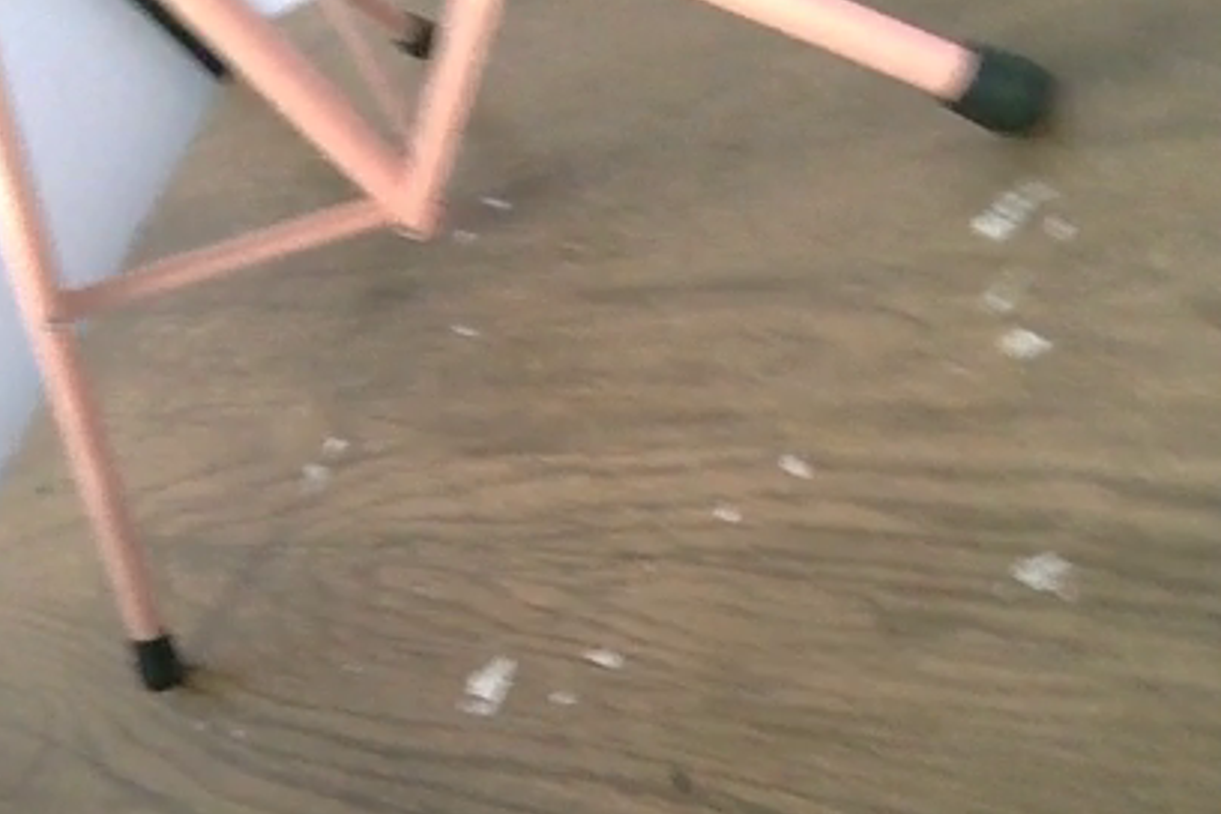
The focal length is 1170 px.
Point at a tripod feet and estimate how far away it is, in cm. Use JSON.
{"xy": [1007, 100], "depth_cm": 31.2}
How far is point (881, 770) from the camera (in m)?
0.265
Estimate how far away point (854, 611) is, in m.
0.289
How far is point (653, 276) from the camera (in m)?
0.403
